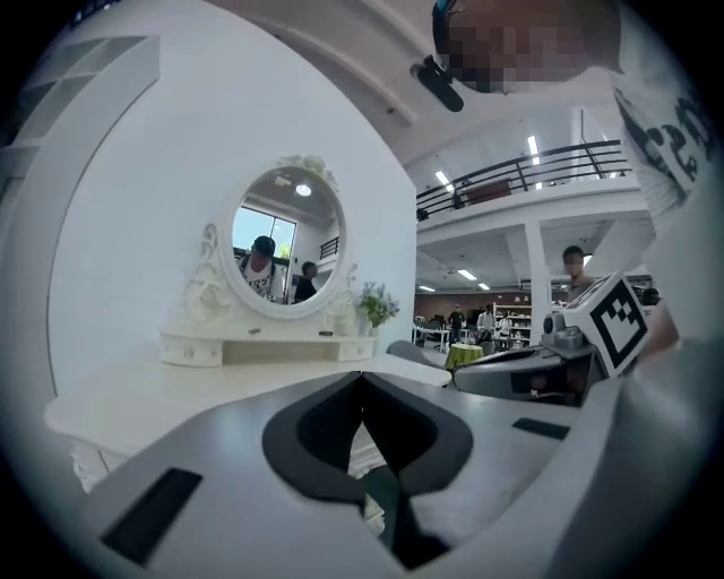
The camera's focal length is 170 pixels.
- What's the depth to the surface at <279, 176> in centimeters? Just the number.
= 58
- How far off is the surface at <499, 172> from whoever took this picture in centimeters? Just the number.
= 233
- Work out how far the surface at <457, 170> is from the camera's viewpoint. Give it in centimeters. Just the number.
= 437
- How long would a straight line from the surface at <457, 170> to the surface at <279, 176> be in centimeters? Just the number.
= 617
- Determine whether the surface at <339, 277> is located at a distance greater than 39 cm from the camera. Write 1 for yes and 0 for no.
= 1
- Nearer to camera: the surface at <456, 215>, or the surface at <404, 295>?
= surface at <404, 295>
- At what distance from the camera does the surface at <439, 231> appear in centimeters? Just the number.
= 303
